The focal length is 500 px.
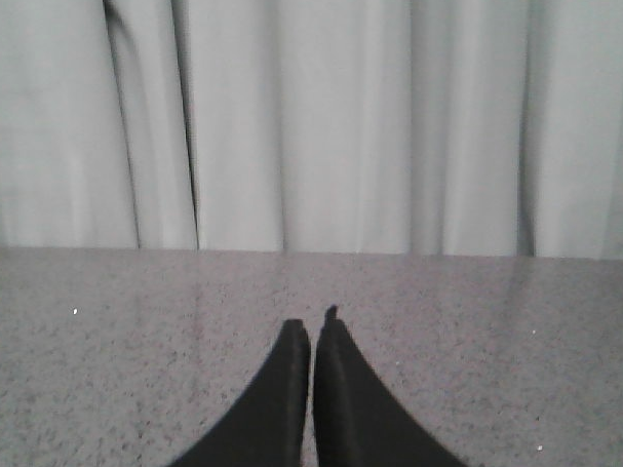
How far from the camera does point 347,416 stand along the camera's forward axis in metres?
0.076

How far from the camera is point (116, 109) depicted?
605 mm

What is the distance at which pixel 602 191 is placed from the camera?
60.8cm

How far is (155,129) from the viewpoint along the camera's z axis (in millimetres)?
601

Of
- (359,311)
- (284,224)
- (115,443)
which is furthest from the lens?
(284,224)

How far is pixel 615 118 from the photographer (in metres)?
0.577

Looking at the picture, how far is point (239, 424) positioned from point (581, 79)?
62.0 cm

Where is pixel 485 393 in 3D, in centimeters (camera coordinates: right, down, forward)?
(12.1, 11.1, 35.9)

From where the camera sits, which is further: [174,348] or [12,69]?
[12,69]

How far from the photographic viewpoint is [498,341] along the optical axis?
1.415ft

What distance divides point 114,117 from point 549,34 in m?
0.515

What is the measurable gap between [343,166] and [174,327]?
0.946 feet

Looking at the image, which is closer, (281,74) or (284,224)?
(281,74)

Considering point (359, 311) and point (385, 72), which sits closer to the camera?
point (359, 311)

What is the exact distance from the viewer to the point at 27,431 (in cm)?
32.0

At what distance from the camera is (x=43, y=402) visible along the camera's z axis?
1.140ft

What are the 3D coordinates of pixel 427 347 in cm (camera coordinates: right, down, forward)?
(9.5, 9.3, 41.8)

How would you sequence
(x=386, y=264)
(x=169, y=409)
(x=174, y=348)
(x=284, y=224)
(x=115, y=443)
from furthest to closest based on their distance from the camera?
(x=284, y=224) → (x=386, y=264) → (x=174, y=348) → (x=169, y=409) → (x=115, y=443)

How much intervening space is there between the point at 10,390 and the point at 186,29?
16.16 inches

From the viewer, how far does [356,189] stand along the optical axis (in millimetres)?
625

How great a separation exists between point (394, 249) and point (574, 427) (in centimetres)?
32.8

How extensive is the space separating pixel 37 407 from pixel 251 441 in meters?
0.333

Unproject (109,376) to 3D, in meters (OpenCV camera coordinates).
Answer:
(-0.147, 0.103, 0.376)
